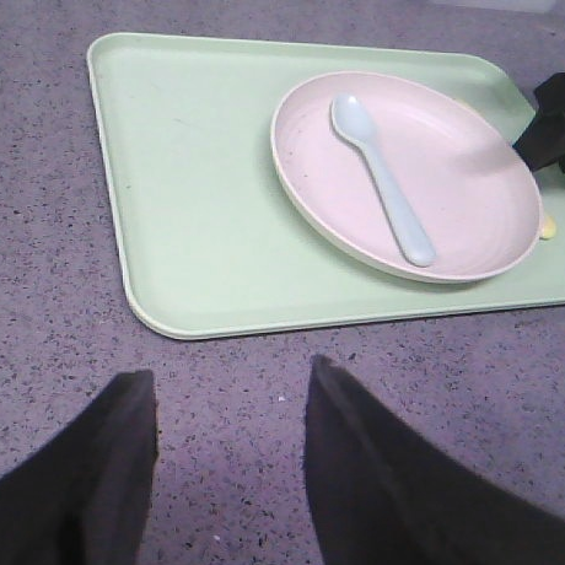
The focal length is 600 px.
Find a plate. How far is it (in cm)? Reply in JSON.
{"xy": [471, 190], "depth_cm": 45.3}
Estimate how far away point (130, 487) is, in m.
0.096
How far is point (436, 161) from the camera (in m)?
0.465
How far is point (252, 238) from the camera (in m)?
0.382
